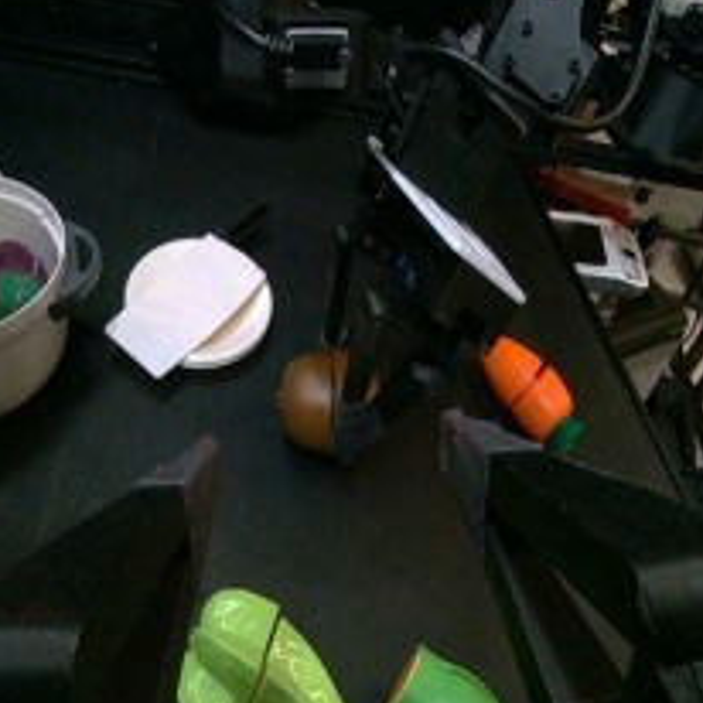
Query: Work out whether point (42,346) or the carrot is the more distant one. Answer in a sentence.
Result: The carrot, it's more distant.
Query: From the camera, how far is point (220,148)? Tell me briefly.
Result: About 0.473 m from the camera.
